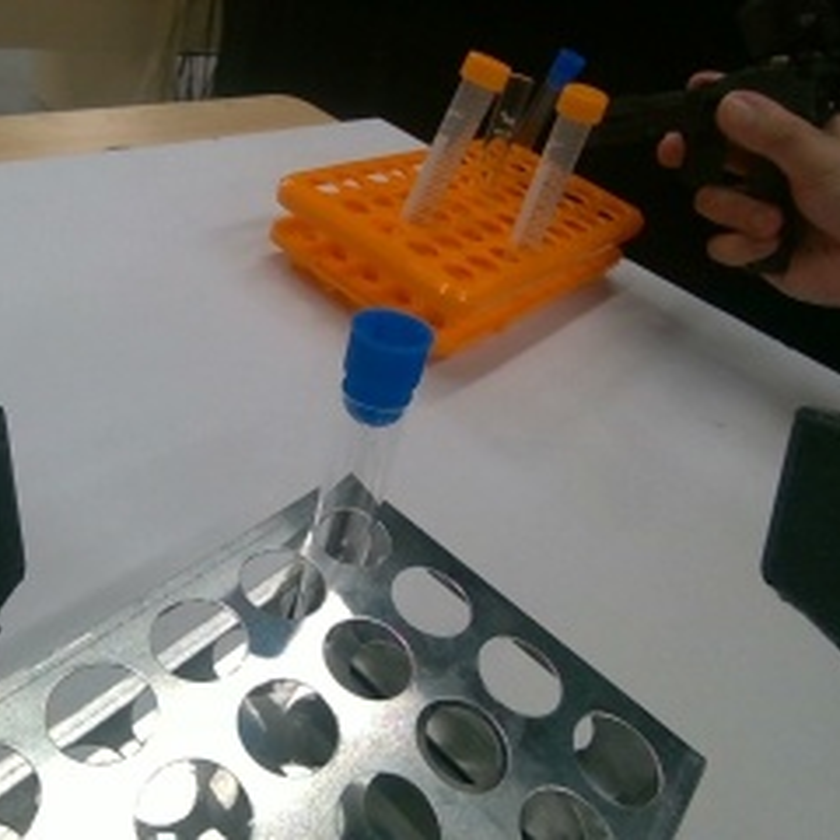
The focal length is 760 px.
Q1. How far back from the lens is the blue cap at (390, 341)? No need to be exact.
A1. Maybe 0.15 m.

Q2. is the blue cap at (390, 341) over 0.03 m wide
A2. no

